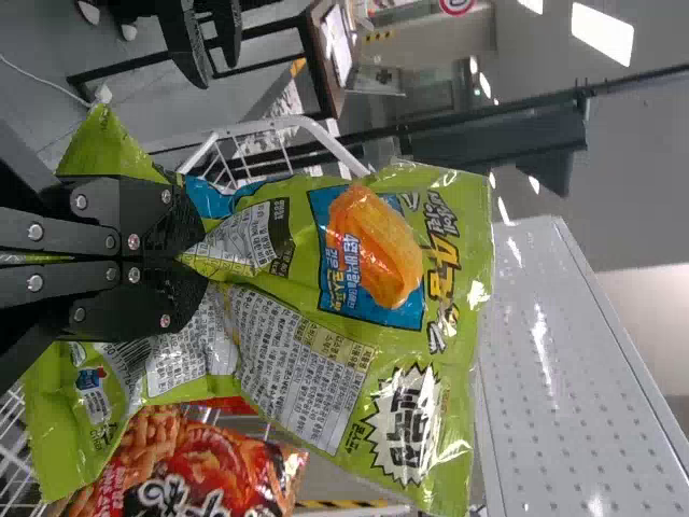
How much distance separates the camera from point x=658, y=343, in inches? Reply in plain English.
From the viewpoint of this photo, point x=658, y=343 is 61.1 in away.

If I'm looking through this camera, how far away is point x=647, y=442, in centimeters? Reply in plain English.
In this image, the depth of point x=647, y=442 is roughly 40.5 cm.

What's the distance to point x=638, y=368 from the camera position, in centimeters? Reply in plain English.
Point x=638, y=368 lies at roughly 46.6 cm from the camera.

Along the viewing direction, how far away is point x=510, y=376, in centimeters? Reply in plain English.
Point x=510, y=376 lies at roughly 49.0 cm from the camera.

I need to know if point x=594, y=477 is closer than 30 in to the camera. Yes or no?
yes

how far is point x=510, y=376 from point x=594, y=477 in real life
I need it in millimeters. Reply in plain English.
The actual distance between point x=594, y=477 and point x=510, y=376 is close to 127 mm.

